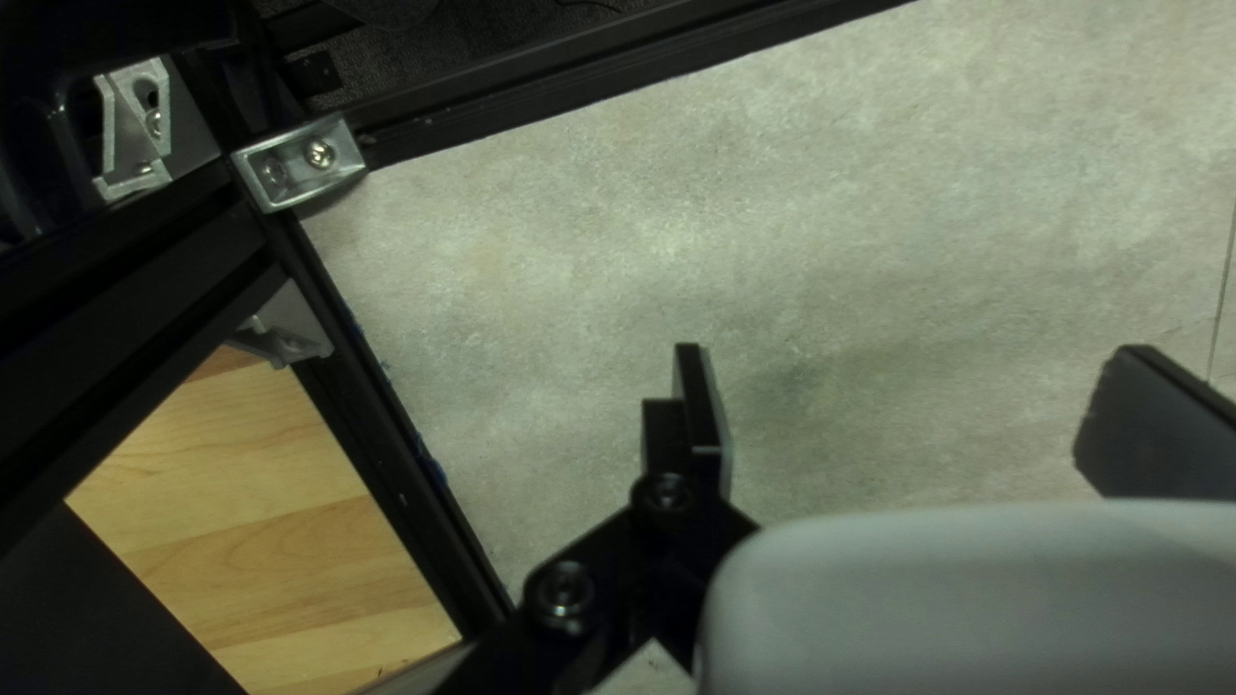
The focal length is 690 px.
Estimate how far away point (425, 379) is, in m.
0.261
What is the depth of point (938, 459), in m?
0.287
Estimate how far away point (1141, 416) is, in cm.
13.4
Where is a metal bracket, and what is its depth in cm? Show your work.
Location: (298, 165)
Opposite edges: (246, 185), (355, 141)
Size in the image = √((355 - 246)² + (185 - 141)²) = 118 px
Real size ≈ 3.4 cm
Distance from the camera = focal length × real size / size in the image = 690 × 3.4 / 118 = 19.9 cm
